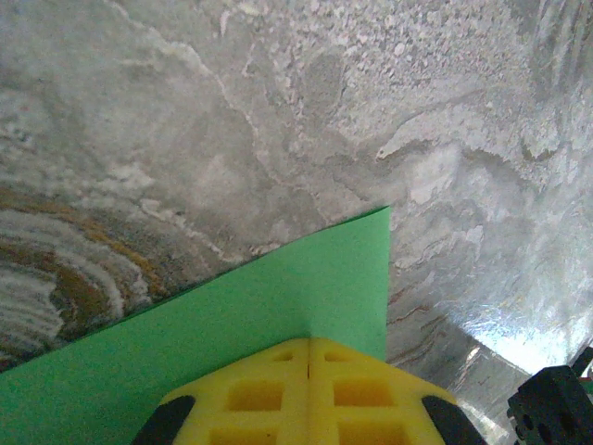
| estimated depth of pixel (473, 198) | 0.125 metres. |
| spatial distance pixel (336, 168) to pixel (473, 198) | 0.069 metres. |
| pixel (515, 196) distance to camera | 0.148 metres. |
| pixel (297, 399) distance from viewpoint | 0.063 metres. |
